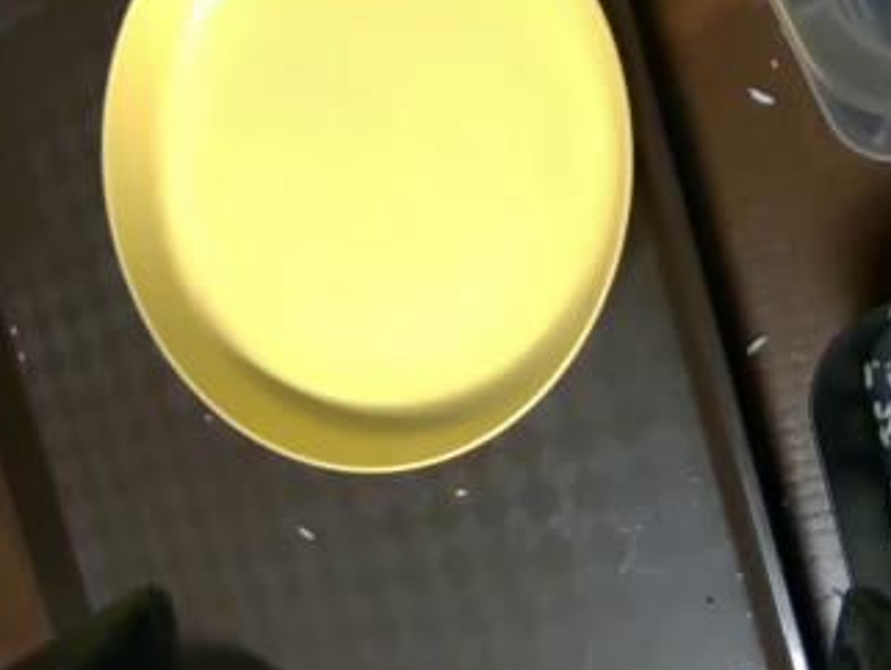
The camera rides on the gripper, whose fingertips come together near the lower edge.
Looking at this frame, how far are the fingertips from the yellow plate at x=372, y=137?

211 mm

